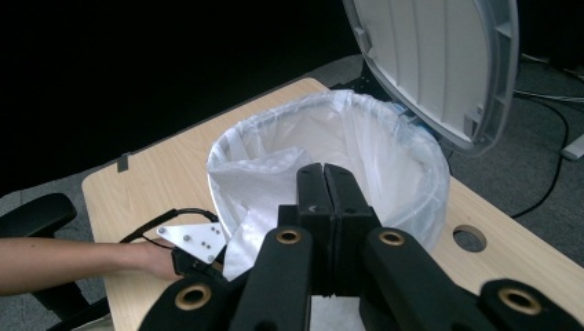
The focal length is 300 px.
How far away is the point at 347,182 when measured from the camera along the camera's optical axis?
0.095 metres

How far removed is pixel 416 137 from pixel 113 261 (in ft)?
1.375

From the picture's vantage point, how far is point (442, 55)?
0.216m

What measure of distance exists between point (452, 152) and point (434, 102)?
1.420 meters

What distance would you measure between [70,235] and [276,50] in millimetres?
1287

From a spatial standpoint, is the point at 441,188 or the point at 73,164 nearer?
the point at 441,188

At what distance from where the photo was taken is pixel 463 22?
0.576 feet

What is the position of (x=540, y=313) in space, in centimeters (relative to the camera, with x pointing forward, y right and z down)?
(5.0, 4.2, 2.5)

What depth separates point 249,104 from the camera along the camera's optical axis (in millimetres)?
761

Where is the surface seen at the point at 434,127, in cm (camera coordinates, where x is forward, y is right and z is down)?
(27.4, 13.1, -3.5)

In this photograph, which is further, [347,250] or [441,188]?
[441,188]

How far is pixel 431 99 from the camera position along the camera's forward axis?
26.7cm

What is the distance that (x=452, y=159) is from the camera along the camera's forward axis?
58.28 inches

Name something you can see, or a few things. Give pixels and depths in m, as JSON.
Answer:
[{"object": "bag", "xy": [386, 148], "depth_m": 0.328}]

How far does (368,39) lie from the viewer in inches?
12.13

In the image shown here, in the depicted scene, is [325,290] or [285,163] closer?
[325,290]

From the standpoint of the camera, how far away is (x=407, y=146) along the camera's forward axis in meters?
0.299

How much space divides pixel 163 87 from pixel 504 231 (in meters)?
1.291
